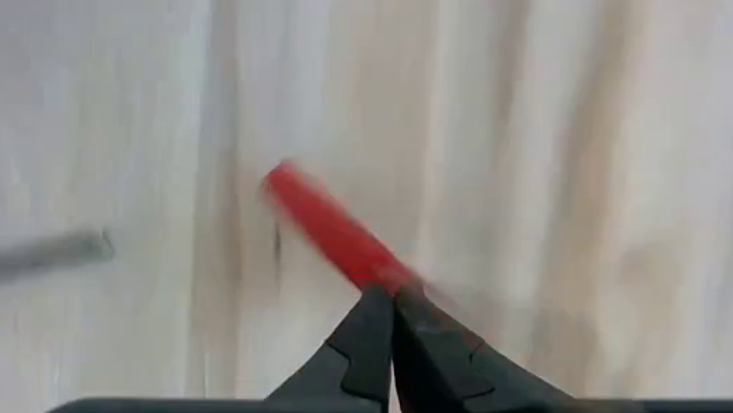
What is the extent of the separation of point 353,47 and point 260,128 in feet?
0.157

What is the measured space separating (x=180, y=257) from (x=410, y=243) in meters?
0.090

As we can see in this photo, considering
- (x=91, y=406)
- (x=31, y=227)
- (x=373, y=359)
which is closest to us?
(x=91, y=406)

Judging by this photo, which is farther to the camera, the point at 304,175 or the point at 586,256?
the point at 586,256

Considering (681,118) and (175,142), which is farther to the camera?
(681,118)

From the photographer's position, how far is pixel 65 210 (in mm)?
160

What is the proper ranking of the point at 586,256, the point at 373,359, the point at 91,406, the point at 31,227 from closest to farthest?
the point at 91,406 → the point at 373,359 → the point at 31,227 → the point at 586,256

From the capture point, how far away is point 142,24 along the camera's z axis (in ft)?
0.535

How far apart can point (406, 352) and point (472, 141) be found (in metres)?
0.127

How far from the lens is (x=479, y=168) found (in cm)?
19.4

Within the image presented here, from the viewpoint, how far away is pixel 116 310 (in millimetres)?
165

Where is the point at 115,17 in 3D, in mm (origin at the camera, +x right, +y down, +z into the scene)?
(-89, -67, 161)

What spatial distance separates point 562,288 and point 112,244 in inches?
7.33

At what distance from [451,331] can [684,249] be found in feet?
0.640

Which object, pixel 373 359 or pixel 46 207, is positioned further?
pixel 46 207

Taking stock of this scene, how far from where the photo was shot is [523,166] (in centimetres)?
19.9

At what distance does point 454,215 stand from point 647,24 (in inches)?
4.82

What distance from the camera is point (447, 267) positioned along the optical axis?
0.633ft

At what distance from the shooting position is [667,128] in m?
0.214

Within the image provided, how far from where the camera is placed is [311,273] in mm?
180

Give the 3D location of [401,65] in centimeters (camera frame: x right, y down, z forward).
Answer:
(1.4, -5.5, 18.5)

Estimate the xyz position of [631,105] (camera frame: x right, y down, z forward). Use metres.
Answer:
(0.118, -0.045, 0.209)

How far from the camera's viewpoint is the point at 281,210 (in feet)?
0.578
